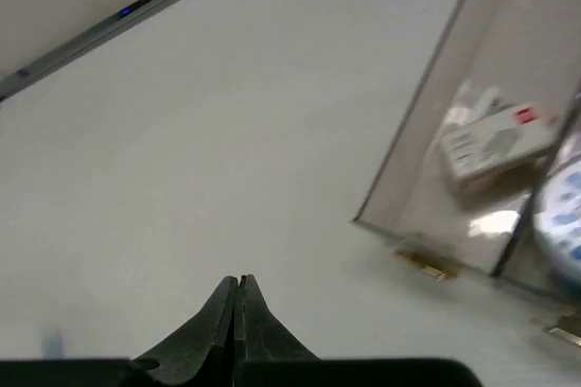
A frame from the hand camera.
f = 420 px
How far does the hand have to reach forward to get level with the white eraser at pixel [511, 137], in centimetres? A rough figure will do. Use a full sentence.
Projected onto the approach axis, the distance from the fingertips to the white eraser at pixel [511, 137] comes to 10 centimetres.

Which way should the end effector shift to line up with the white eraser at pixel [511, 137], left or right? Use a full sentence.
To bring the tool in line with the white eraser at pixel [511, 137], nudge it right.

